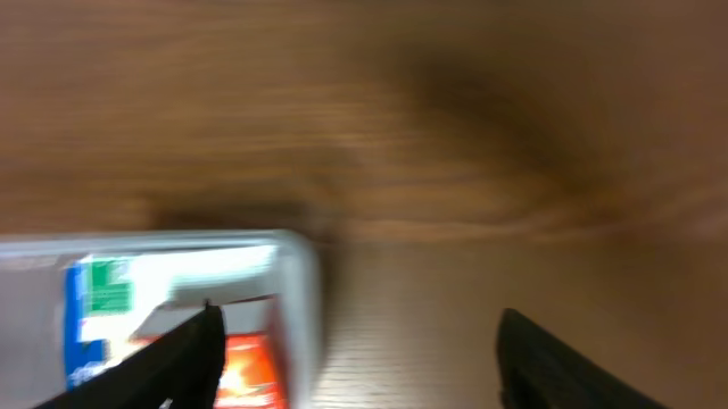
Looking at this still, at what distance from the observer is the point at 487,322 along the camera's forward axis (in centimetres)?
27.2

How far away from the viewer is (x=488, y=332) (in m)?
0.271

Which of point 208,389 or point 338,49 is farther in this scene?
point 338,49

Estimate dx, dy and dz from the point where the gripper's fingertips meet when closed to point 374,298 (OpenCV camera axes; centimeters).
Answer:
(1.1, 3.7, 18.2)

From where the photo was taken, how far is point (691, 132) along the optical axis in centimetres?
27.5

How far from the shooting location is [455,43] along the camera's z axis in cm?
28.8

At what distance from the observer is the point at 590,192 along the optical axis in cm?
27.5

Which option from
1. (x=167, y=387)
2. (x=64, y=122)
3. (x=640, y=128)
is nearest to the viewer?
(x=167, y=387)

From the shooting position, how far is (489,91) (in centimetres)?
28.4

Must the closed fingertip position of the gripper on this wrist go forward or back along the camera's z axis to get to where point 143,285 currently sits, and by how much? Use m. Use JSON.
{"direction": "forward", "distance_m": 0.129}

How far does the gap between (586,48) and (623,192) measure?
4.52 inches

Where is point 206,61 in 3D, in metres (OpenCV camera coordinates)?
(-0.125, -0.114, 0.297)

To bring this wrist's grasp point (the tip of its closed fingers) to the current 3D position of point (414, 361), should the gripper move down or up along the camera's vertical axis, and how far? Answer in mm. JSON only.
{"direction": "down", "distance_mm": 83}

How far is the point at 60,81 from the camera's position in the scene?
0.302m

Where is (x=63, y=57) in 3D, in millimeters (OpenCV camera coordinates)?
(-247, -121, 303)

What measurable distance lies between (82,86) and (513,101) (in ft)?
1.140

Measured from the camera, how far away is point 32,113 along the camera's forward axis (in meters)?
0.301

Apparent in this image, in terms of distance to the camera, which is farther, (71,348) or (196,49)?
(196,49)

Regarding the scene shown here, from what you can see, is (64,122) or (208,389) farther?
(64,122)

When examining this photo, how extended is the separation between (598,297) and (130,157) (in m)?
0.376

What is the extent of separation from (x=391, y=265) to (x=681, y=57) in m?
0.272

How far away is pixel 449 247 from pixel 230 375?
170mm

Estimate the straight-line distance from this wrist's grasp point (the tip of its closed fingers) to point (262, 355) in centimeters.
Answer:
11.2

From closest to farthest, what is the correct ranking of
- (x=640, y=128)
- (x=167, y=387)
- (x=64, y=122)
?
1. (x=167, y=387)
2. (x=640, y=128)
3. (x=64, y=122)

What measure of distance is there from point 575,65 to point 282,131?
0.762 ft

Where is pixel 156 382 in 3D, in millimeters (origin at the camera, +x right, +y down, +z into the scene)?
(-36, 32, 64)

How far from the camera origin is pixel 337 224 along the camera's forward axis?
0.282 metres
